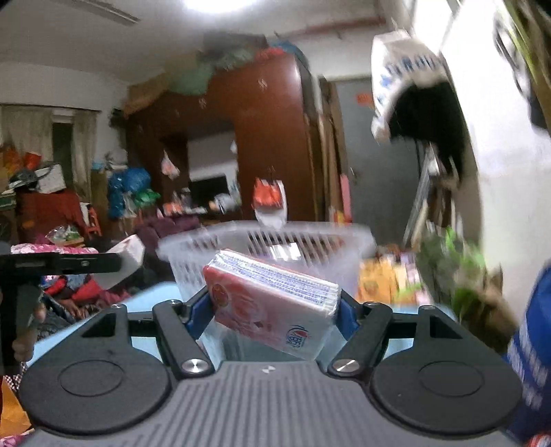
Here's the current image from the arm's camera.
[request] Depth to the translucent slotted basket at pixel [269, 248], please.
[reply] about 1.5 ft
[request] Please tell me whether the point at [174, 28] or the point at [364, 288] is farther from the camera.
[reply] the point at [174, 28]
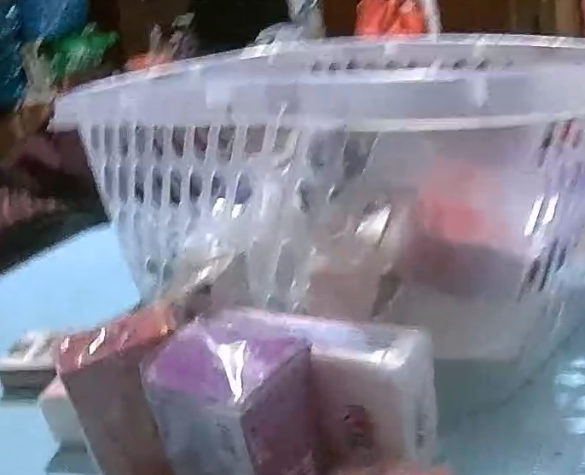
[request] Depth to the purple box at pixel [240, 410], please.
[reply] about 0.5 ft
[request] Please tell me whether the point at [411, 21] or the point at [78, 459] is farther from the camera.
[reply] the point at [411, 21]
